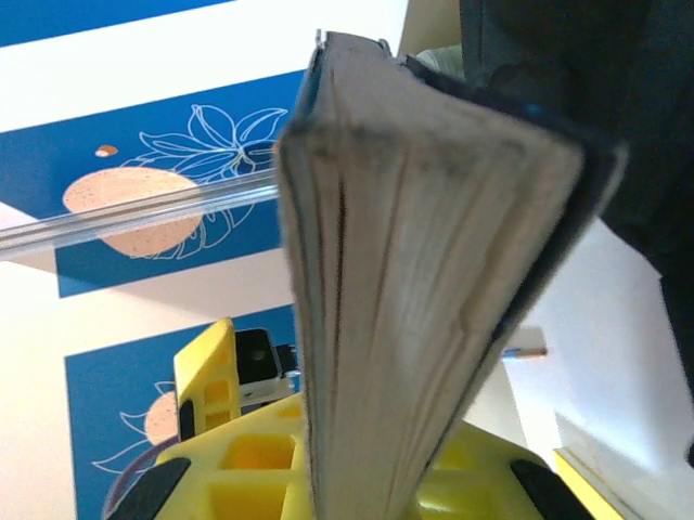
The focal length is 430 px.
<question>Camera distance of the page block near <412, 271>, in centimeters?</question>
<answer>4.9 centimetres</answer>
<question>Which has the lower depth value, pixel <33, 34> or the bag near <607, 87>?</question>
<answer>The bag near <607, 87></answer>
<question>So how far away from us is pixel <655, 42> in this picture, in centimeters?</question>
<answer>18.1 centimetres</answer>
<question>Need to know the nearer one: pixel <611, 455> or pixel <217, 187>.</question>
<answer>Pixel <611, 455></answer>
<question>Quick one: depth of pixel <541, 26>, in centimeters?</question>
<answer>24.0 centimetres</answer>
